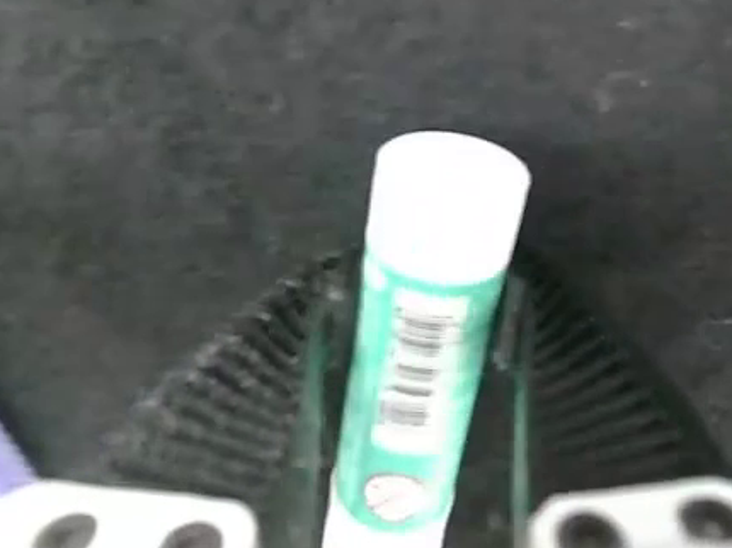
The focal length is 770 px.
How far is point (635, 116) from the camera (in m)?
0.11
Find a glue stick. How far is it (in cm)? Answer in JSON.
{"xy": [450, 193], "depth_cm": 10.8}
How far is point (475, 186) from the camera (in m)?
0.11
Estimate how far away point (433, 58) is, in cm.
10.7
